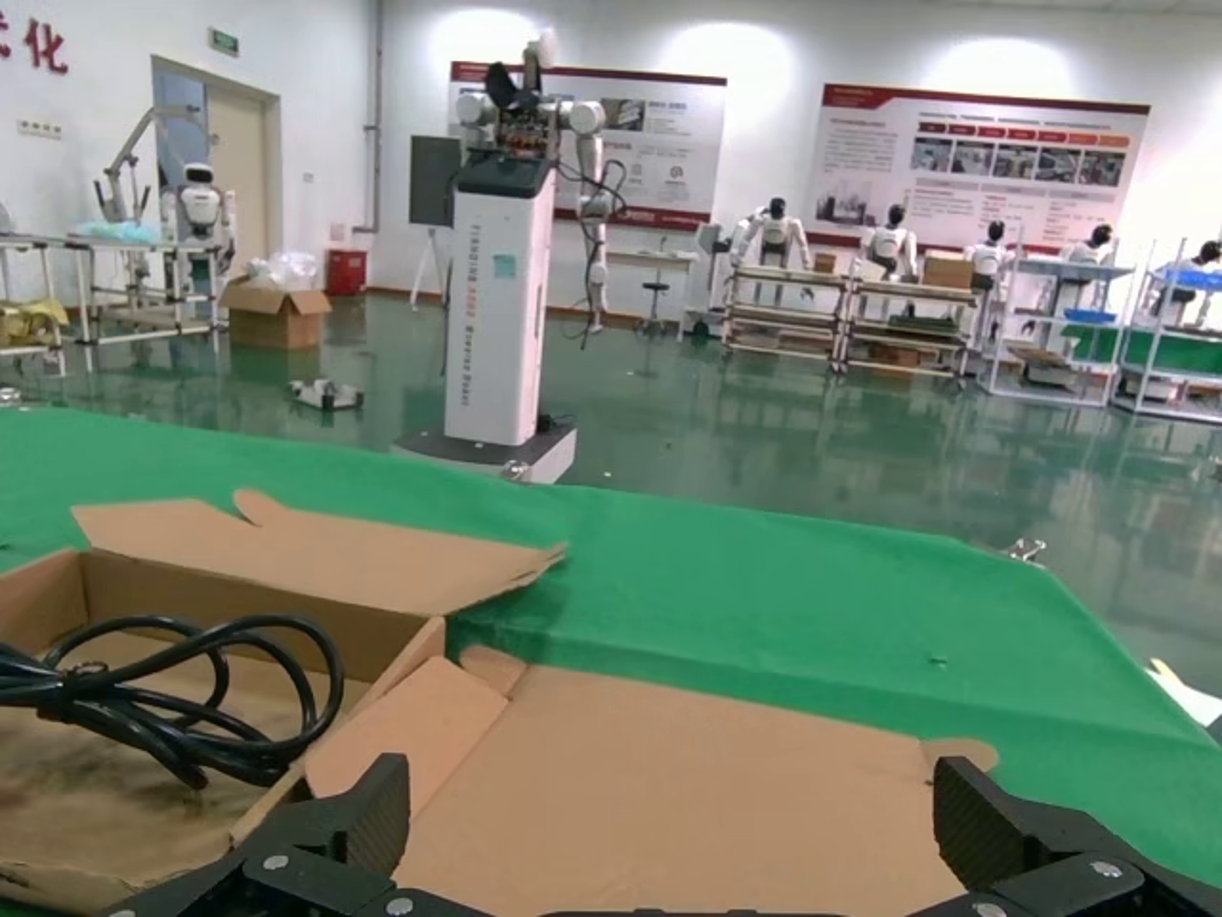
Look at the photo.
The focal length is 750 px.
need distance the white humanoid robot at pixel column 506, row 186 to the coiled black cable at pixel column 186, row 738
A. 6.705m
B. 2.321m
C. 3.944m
B.
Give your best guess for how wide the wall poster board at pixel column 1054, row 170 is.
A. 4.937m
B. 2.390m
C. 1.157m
C.
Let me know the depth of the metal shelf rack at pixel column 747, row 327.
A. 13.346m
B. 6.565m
B.
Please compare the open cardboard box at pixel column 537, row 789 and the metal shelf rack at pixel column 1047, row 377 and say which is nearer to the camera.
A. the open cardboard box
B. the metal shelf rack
A.
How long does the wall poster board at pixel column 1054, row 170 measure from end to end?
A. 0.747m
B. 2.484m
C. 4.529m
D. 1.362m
B.
